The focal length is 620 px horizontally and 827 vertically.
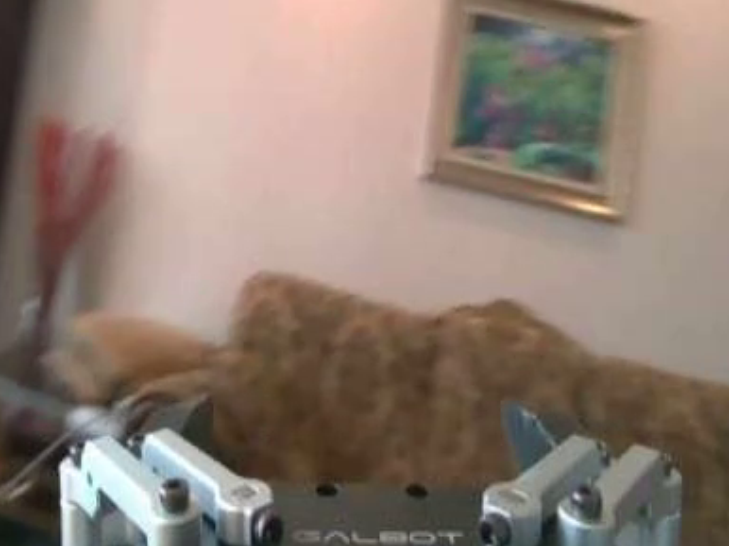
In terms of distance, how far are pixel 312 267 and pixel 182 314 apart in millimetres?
574

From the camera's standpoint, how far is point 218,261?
8.495 ft

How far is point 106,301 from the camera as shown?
259.1 centimetres

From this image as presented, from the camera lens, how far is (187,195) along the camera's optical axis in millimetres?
2604

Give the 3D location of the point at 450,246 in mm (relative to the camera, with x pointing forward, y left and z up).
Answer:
(2579, -349, 88)

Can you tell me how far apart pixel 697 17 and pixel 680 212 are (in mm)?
615

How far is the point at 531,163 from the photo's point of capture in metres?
2.593

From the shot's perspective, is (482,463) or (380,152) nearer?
(482,463)

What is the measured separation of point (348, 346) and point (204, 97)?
42.32 inches

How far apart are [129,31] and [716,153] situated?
2525 millimetres

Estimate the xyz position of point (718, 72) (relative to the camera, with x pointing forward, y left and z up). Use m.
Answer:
(2.558, -1.446, 0.619)

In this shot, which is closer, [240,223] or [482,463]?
[482,463]

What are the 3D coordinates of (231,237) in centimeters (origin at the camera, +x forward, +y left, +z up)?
(259.3, 57.2, 11.8)

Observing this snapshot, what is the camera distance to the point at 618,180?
2568mm

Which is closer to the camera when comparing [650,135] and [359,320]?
[359,320]

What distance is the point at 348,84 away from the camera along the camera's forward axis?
8.549 ft

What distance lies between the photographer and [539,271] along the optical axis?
8.427ft

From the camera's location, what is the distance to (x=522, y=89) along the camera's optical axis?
2581 mm

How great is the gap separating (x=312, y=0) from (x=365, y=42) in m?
0.274

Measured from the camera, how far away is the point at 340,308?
7.467 ft

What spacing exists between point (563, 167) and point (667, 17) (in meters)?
0.636
